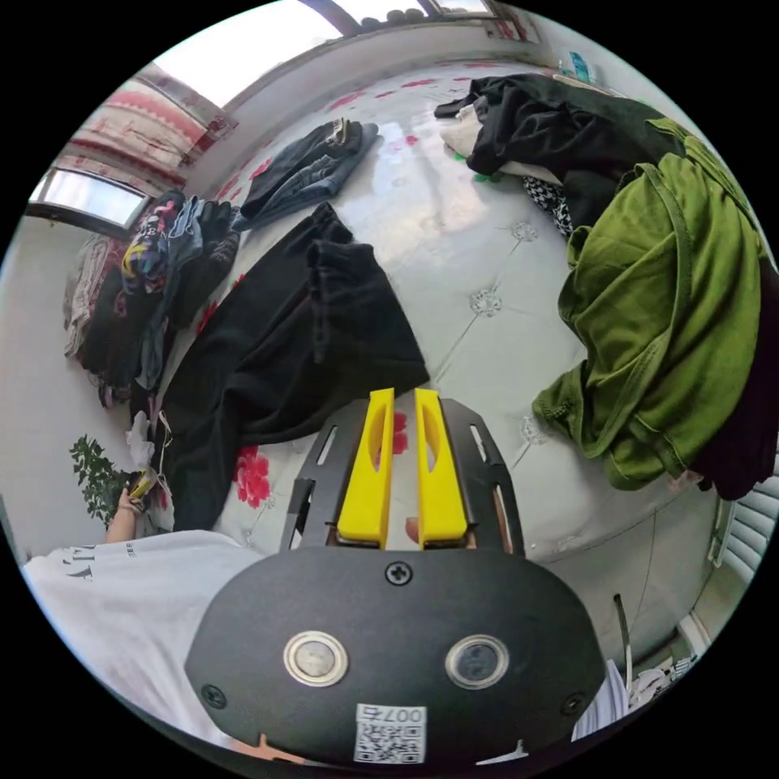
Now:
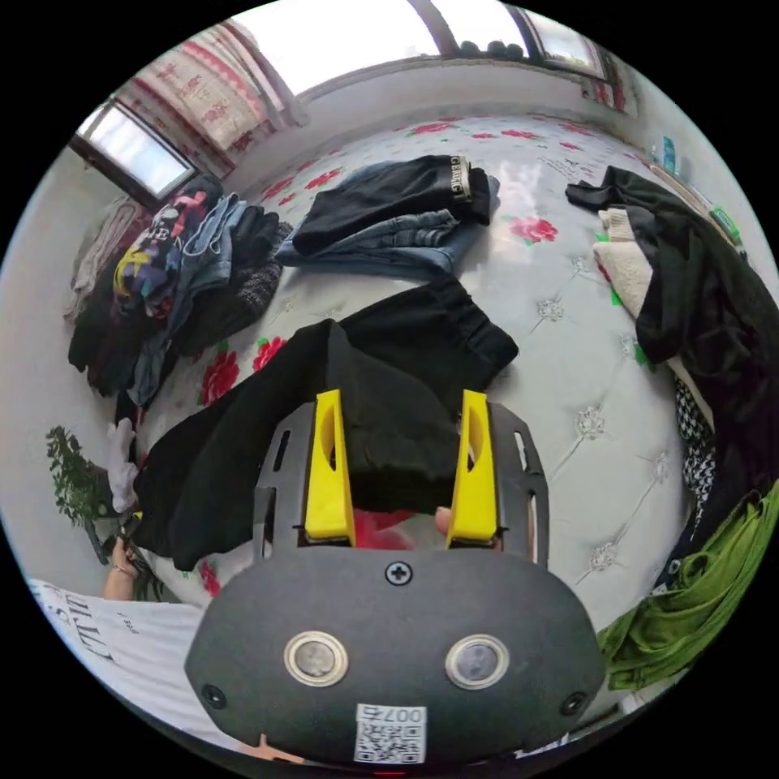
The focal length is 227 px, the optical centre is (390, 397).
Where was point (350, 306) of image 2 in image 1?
[278, 238]
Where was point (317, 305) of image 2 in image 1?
[262, 246]
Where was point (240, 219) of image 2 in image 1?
[202, 211]
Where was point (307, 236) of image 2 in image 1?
[249, 204]
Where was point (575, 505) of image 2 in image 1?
[436, 272]
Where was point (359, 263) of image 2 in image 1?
[286, 209]
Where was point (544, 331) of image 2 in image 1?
[397, 193]
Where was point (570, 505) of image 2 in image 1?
[431, 272]
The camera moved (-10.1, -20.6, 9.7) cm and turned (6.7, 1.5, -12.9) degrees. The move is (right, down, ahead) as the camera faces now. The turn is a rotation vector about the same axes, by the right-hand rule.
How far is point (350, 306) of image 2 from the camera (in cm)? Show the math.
In image 1: (278, 238)
Lens distortion: too large to triangulate
Estimated depth ≈ 31.3 cm
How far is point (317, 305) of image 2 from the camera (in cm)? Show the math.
In image 1: (262, 246)
Lens distortion: too large to triangulate
Estimated depth ≈ 33.8 cm
